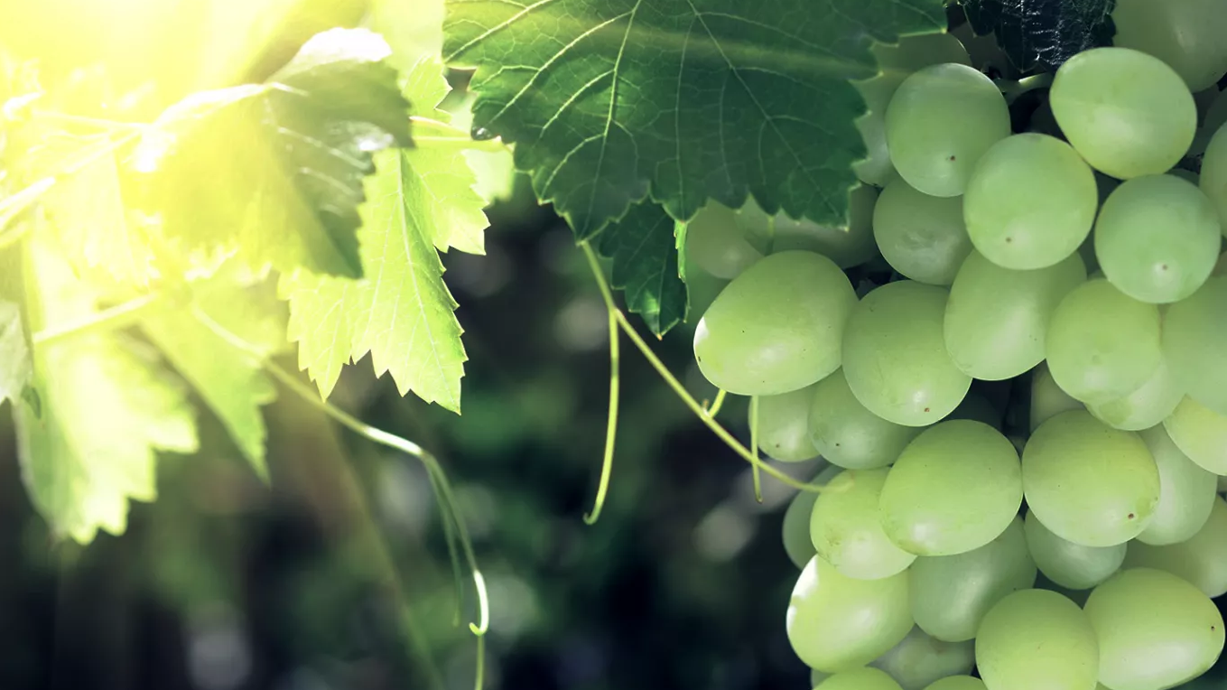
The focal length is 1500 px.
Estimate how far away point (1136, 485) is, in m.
0.21
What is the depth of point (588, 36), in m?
0.20
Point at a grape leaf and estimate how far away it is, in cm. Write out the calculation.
Position in the image: (398, 265)
Edges: (329, 391), (439, 69)
Size in pixels = sqrt((439 - 329)**2 + (391 - 69)**2) = 340 px
True size ~ 5.2 cm
Depth = focal length * true size / size in pixels = 1500 * 5.2 / 340 = 22.9 cm
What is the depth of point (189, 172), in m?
0.21
